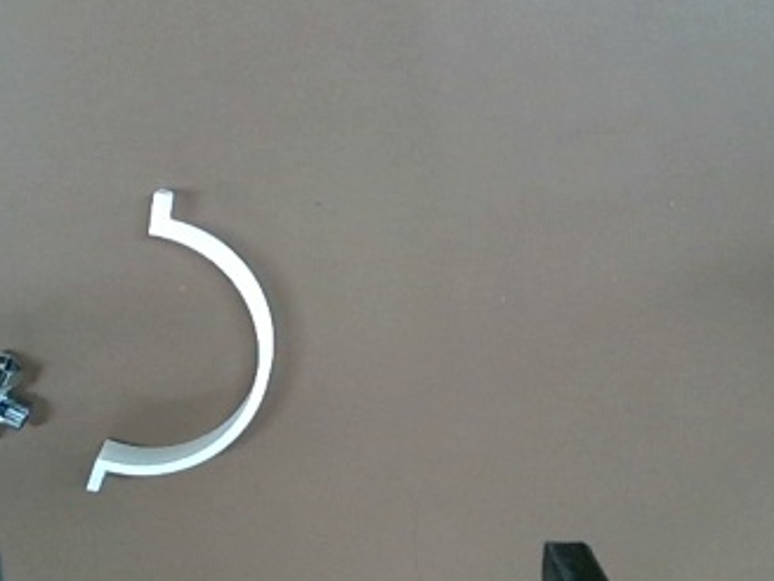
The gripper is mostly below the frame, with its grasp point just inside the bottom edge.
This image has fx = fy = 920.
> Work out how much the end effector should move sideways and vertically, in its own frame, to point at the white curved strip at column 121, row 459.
Go 12 centimeters left and 12 centimeters down.
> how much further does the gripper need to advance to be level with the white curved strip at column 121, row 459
39 centimeters more.
